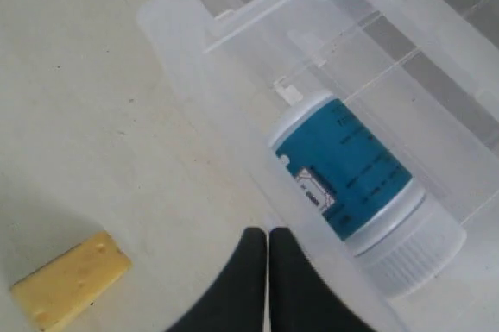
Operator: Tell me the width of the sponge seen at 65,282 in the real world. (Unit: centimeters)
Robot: 3.9 centimeters
